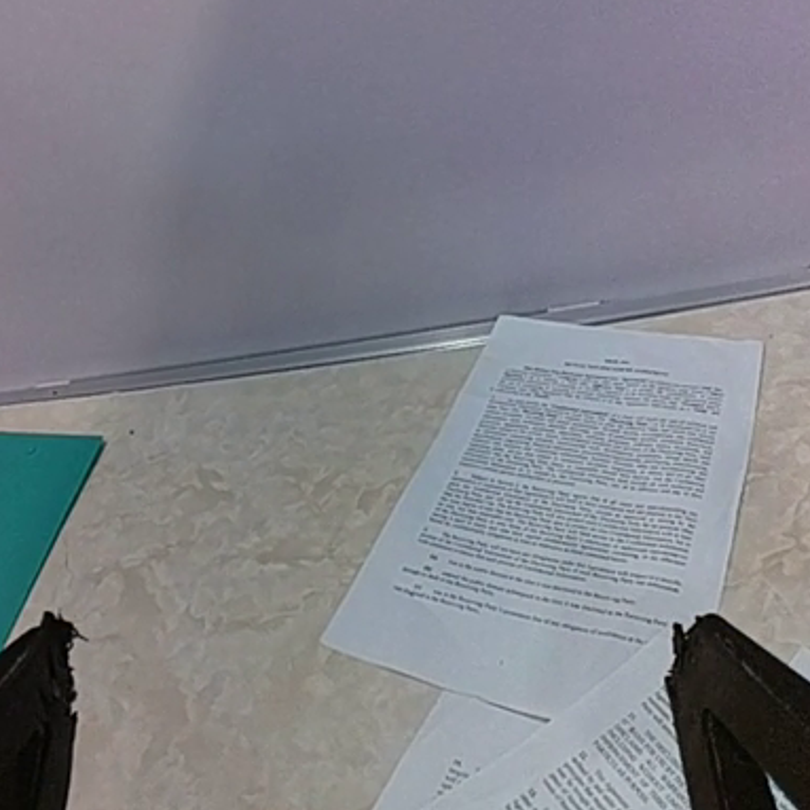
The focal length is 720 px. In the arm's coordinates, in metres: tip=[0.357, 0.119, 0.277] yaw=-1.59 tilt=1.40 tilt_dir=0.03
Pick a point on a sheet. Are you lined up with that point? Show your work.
Sheet: at (561, 525)
Spot straight below the gripper: below the picture
Offset right in the picture: about 0.038 m
Offset up in the picture: about 0.211 m
Picture right, in the arm's axes = (cos(yaw), sin(yaw)) = (cos(-1.59), sin(-1.59)) = (-0.019, -1.000)
Picture up, in the arm's axes = (-sin(yaw), cos(yaw)) = (1.000, -0.019)
Move = offset right * picture right + offset up * picture up = 0.038 * (-0.019, -1.000) + 0.211 * (1.000, -0.019) = (0.210, -0.042) m
Goal = tip + move = (0.357, 0.119) + (0.210, -0.042) = (0.567, 0.077) m
Length of the move = sqrt(0.210^2 + (-0.042)^2) = 0.214 m
Lined up (within 0.02 m)? 0.214 >= 0.02, so no
